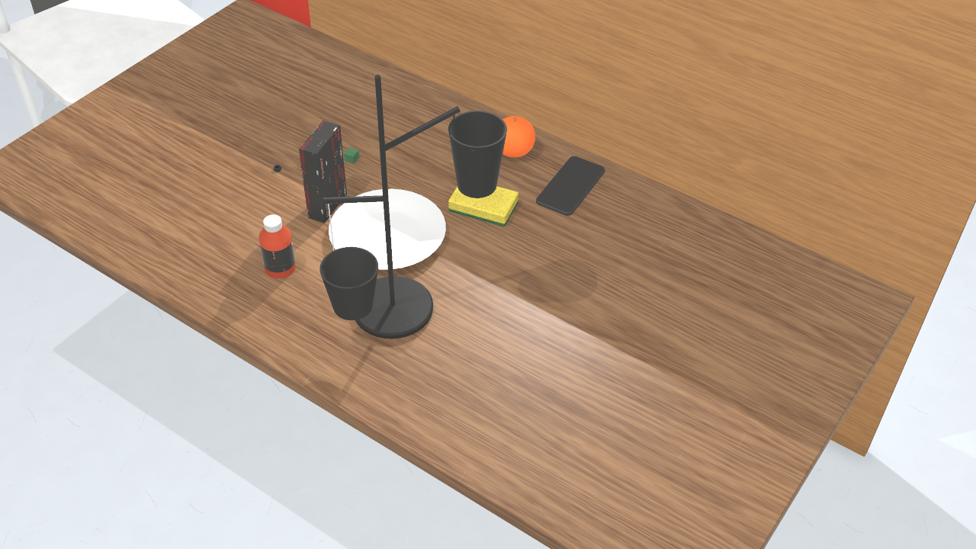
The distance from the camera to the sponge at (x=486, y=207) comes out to 2.1 m.
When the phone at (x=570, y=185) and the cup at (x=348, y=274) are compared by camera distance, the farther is the phone.
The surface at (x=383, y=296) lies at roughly 1.9 m from the camera.
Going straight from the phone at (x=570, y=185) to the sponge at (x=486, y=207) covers 0.2 m.
